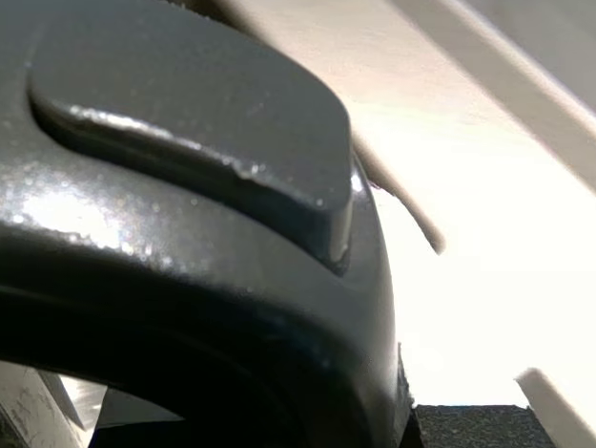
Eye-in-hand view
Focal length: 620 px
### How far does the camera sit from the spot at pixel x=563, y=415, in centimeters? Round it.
It's roughly 43 centimetres from the lens.

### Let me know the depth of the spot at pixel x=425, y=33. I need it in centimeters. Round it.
Around 64 centimetres.

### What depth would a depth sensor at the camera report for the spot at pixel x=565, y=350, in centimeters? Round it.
Depth: 47 centimetres.

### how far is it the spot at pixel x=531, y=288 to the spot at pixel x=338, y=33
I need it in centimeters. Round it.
Roughly 31 centimetres.

